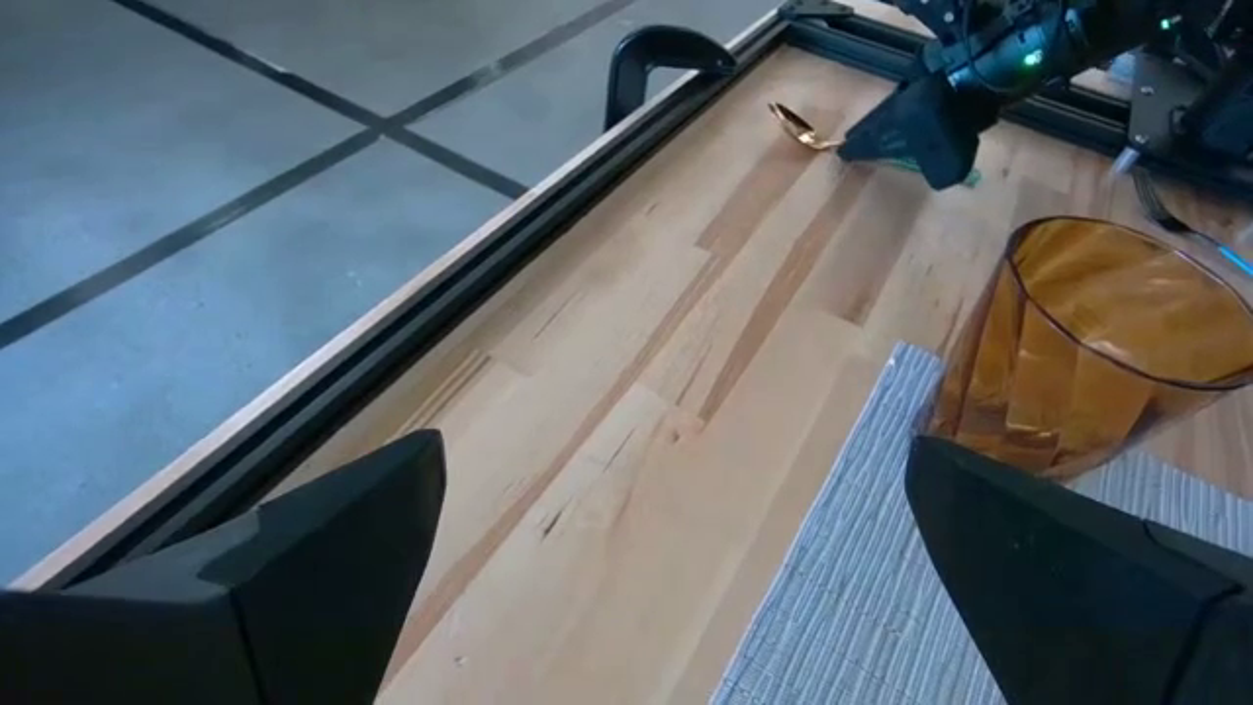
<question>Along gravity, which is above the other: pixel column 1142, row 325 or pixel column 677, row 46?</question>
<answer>Pixel column 1142, row 325.</answer>
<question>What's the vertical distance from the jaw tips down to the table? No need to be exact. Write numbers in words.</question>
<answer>One hundred seventy-two millimetres.</answer>
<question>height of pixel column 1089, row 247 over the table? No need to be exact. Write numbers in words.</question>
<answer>One hundred eight millimetres.</answer>
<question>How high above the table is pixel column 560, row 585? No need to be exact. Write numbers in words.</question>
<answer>Zero millimetres.</answer>
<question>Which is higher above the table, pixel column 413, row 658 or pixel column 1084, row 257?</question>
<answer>Pixel column 1084, row 257.</answer>
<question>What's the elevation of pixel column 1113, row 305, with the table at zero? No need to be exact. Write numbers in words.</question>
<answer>Ninety-one millimetres.</answer>
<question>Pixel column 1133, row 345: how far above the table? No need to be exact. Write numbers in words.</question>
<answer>Eighty-four millimetres.</answer>
